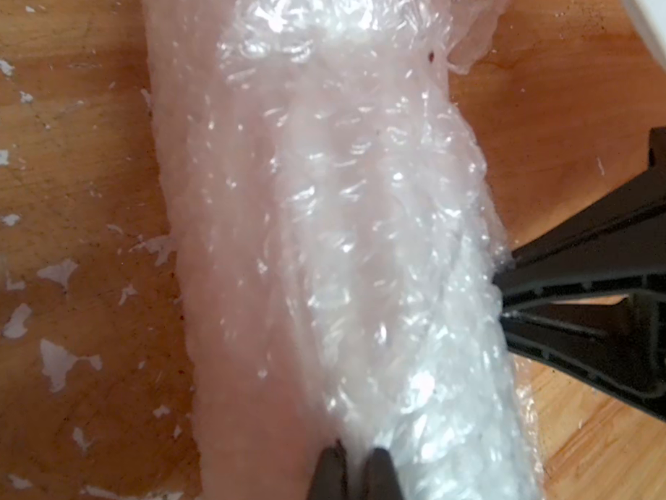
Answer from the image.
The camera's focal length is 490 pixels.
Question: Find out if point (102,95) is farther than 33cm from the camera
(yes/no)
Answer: No

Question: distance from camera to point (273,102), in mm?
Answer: 113

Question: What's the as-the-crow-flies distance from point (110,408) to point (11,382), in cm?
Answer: 2.6

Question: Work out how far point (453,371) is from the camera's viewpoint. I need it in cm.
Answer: 10.7

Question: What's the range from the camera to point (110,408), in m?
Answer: 0.148

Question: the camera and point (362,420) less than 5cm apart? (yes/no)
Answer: No

